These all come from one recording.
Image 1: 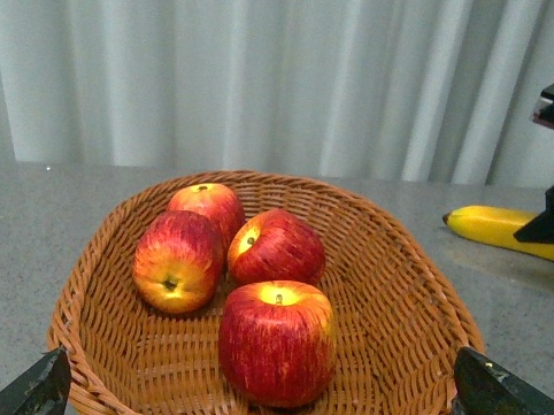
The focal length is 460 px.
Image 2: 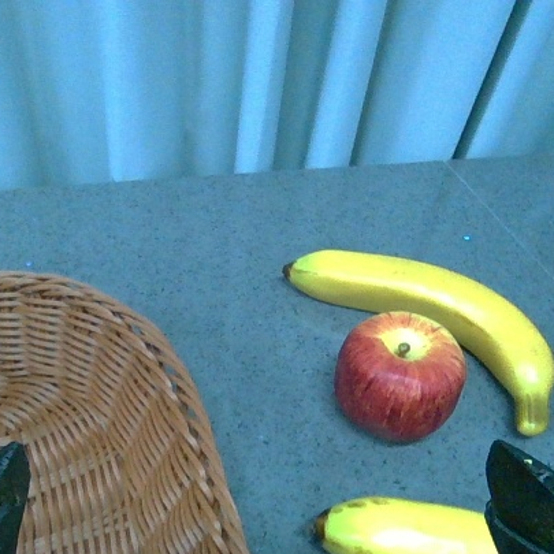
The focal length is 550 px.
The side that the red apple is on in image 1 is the left.
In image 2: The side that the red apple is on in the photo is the right.
